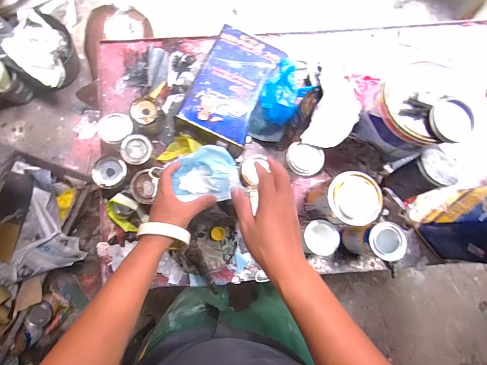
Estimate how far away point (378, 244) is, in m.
0.590
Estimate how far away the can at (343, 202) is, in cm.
63.8
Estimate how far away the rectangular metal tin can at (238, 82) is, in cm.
66.1
